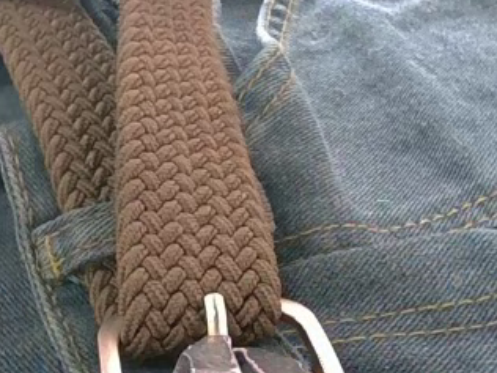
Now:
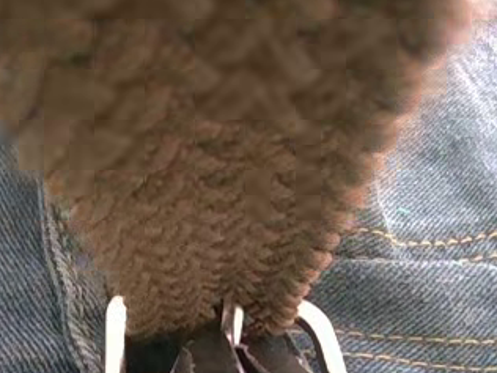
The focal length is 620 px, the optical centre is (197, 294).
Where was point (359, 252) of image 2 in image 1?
[334, 247]
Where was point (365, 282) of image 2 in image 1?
[344, 269]
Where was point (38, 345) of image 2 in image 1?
out of view
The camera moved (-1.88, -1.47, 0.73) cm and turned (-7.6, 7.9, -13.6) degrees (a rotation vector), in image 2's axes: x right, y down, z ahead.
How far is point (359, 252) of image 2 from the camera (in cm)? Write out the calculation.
Same point in image 1: (334, 247)
Lens distortion: small
Without the rotation = (334, 247) rotated by (7.6, -7.9, 13.6) degrees = (265, 189)
Disparity in x = 265 - 359 = -94 px
Pixels from centre = 265 - 197 = 68 px
Depth = (focal length * move right - pixels from centre * move ahead) / disparity = (620 * (-1.88) - 68 * 0.73) / (-94) = (-1165.6 - 49.64) / (-94) = -1215.24 / (-94) = 12.9 cm
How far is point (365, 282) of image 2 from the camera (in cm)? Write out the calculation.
Same point in image 1: (344, 269)
Lens distortion: small
Without the rotation = (344, 269) rotated by (7.6, -7.9, 13.6) degrees = (269, 213)
Disparity in x = 269 - 365 = -96 px
Pixels from centre = 269 - 197 = 72 px
Depth = (focal length * move right - pixels from centre * move ahead) / disparity = (620 * (-1.88) - 72 * 0.73) / (-96) = (-1165.6 - 52.56) / (-96) = -1218.16 / (-96) = 12.7 cm
